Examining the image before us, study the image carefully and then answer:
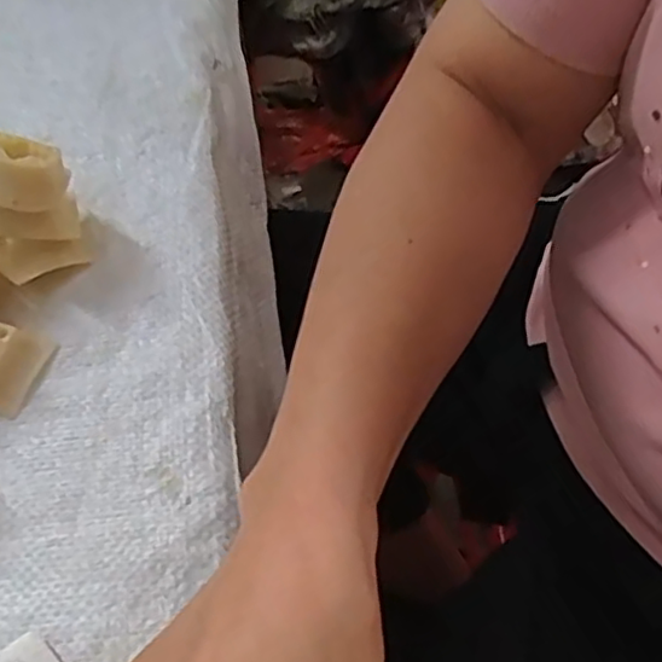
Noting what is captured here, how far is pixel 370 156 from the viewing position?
0.972ft

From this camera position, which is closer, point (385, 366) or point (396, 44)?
point (385, 366)

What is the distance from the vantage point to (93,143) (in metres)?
0.398

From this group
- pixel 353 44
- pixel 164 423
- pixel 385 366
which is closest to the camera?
pixel 385 366

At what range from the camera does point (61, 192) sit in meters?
0.328

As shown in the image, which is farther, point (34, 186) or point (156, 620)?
point (34, 186)

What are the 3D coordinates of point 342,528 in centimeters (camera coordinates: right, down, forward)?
(0.3, 5.6, 20.7)

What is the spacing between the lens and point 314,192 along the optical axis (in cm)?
134.3

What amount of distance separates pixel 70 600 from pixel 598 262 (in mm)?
245

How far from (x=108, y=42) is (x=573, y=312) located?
11.75 inches

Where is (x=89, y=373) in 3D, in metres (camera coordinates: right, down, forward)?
(-0.103, 0.019, 0.322)

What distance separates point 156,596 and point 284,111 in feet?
3.792

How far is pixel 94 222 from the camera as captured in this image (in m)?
0.367

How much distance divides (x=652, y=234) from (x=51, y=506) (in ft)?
0.841

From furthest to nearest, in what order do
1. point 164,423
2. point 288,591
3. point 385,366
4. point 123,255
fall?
point 123,255, point 164,423, point 385,366, point 288,591

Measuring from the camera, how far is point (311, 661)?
0.186 meters

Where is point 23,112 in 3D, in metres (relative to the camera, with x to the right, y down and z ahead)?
(-0.164, -0.115, 0.413)

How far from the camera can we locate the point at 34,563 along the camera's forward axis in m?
0.276

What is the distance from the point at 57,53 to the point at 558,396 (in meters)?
0.333

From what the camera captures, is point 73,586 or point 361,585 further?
point 73,586

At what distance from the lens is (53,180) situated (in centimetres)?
32.5

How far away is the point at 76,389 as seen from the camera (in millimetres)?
318

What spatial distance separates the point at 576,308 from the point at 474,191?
80mm
